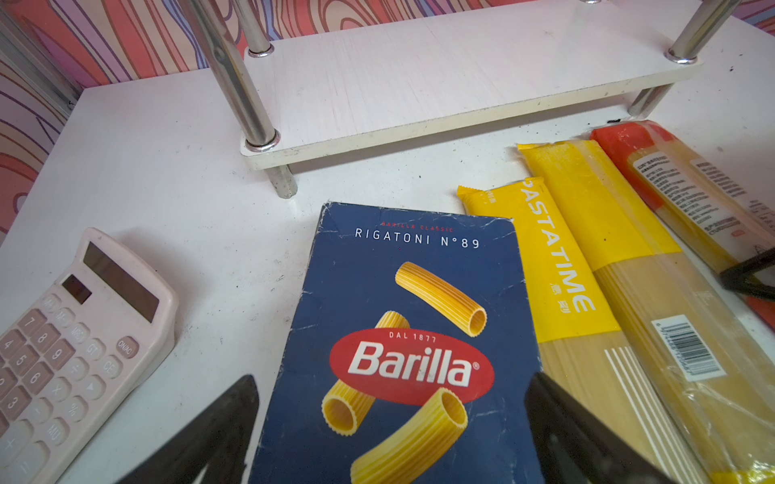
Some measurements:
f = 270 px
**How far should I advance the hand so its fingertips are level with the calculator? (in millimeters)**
88

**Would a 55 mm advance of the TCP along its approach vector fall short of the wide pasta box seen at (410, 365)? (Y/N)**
N

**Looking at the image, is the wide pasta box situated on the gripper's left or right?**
right

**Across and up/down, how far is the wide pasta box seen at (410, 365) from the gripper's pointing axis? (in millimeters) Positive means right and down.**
(12, 36)

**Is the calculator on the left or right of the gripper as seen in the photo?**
left

